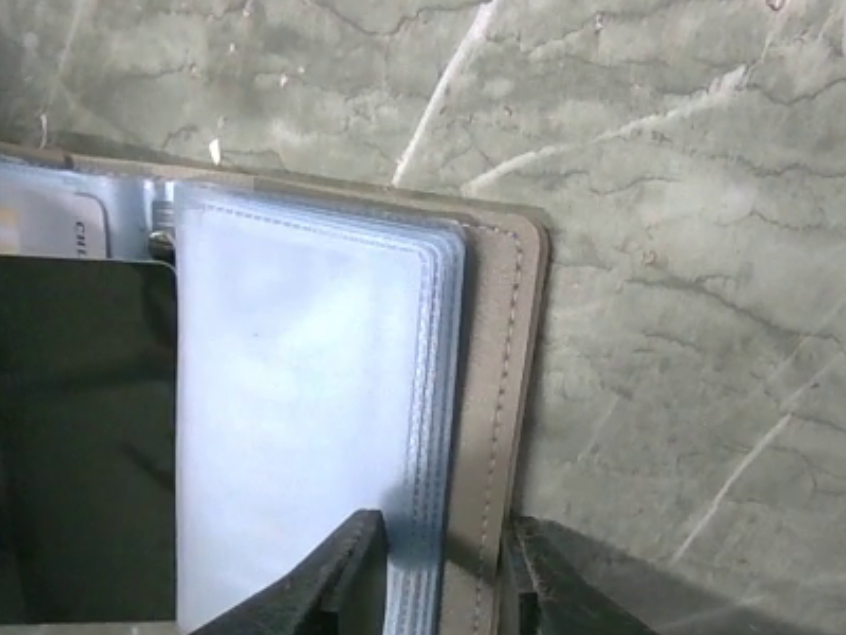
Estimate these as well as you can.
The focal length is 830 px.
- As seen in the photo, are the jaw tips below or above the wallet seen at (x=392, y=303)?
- Below.
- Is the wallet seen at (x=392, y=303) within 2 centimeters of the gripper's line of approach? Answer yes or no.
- No.
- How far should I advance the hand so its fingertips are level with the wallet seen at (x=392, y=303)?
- About 0.8 inches.
